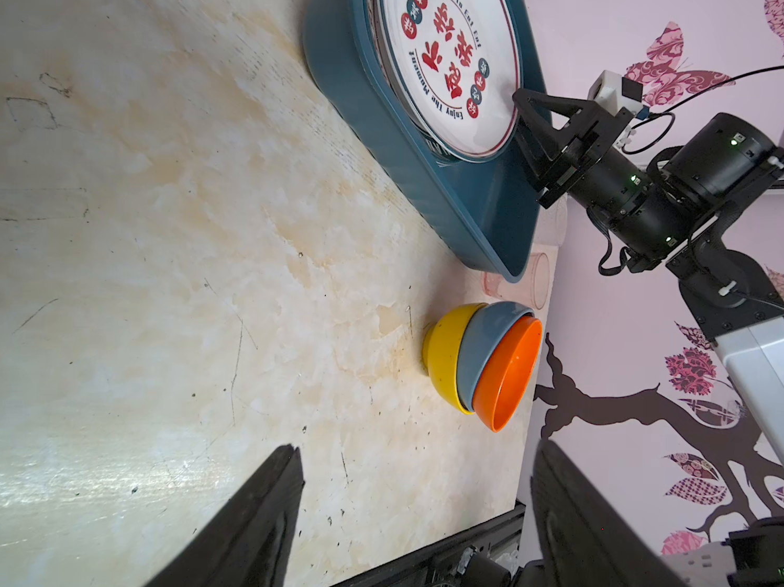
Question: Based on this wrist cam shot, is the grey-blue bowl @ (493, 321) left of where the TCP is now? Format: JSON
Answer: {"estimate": false}

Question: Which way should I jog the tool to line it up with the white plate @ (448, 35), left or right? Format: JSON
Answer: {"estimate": "right"}

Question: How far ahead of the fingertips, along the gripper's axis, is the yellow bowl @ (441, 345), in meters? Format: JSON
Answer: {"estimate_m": 0.221}

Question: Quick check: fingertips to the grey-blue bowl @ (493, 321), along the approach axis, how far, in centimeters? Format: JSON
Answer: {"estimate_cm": 21.5}

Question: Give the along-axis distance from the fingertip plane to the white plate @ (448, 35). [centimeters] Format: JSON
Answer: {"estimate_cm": 32.2}

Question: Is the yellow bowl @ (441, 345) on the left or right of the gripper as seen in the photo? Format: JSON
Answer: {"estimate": "right"}

